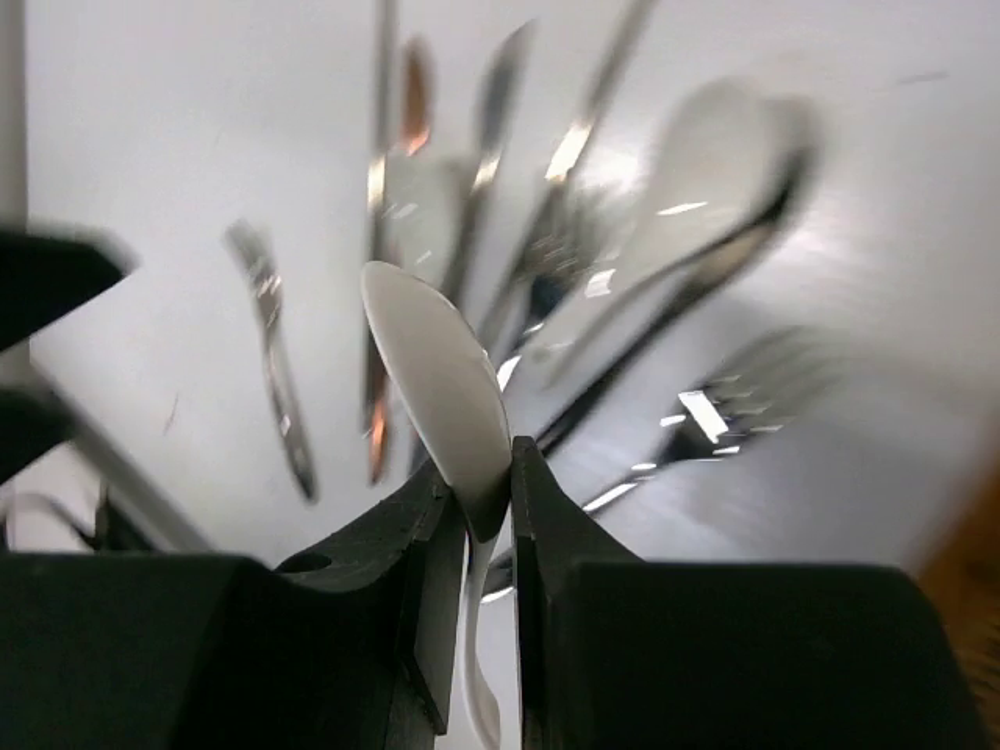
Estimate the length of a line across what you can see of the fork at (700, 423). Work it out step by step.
True size ~ 2.7 cm
Edge pixels: (679, 394), (724, 457)
Size in the image = sqrt((724 - 679)**2 + (457 - 394)**2) = 77 px
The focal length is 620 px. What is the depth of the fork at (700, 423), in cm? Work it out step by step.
Depth = focal length * true size / size in the image = 620 * 2.7 / 77 = 21.7 cm
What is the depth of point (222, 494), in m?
0.41
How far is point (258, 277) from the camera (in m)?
0.35
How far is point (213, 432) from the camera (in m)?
0.41
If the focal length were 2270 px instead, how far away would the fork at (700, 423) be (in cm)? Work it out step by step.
Depth = focal length * true size / size in the image = 2270 * 2.7 / 77 = 79.6 cm
